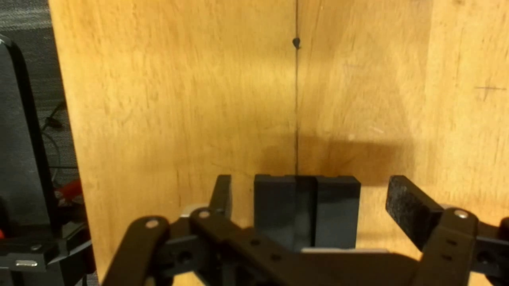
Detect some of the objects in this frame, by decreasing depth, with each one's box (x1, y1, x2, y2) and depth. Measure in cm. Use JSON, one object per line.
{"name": "black rectangular block", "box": [254, 175, 296, 249], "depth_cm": 17.3}
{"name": "black rectangular block", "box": [314, 176, 361, 248], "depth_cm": 17.1}

